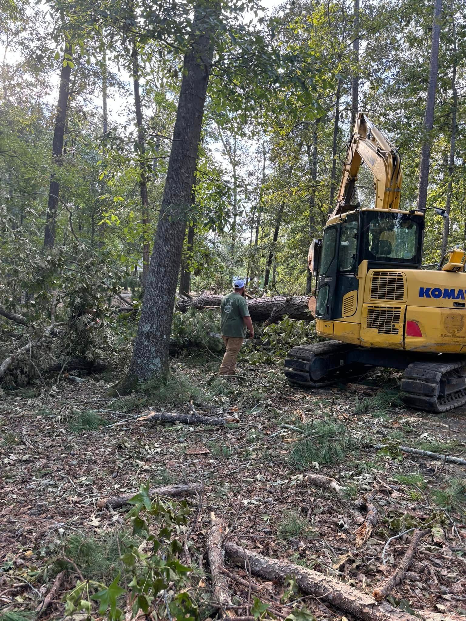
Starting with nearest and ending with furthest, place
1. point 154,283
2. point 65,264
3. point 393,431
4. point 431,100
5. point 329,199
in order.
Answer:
point 393,431 < point 154,283 < point 65,264 < point 431,100 < point 329,199

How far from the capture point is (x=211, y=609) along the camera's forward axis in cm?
222

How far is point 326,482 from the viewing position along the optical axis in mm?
3777

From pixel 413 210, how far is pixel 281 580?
19.3ft

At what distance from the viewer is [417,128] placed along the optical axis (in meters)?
13.1

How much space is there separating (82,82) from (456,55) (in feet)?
44.5

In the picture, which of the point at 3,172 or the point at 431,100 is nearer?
the point at 431,100

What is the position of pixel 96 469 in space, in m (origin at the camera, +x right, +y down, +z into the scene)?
(-1.35, 1.57, 4.16)

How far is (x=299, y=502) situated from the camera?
3.51m

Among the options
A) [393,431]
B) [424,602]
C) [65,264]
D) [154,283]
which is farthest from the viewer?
[65,264]

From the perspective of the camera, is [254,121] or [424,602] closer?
[424,602]

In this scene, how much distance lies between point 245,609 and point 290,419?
3.46m

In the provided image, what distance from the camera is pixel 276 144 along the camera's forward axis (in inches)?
604

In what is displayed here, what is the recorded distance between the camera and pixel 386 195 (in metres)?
7.02

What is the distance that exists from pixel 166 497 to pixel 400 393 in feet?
16.6

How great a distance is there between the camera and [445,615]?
2.19 m

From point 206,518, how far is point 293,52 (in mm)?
6009

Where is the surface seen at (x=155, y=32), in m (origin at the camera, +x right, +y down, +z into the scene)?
(-1.01, -3.62, 5.49)

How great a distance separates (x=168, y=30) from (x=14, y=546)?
5.69 m

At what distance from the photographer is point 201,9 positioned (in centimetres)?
494

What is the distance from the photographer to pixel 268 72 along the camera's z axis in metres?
5.83

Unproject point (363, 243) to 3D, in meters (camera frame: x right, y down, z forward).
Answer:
(2.09, -1.07, 6.75)
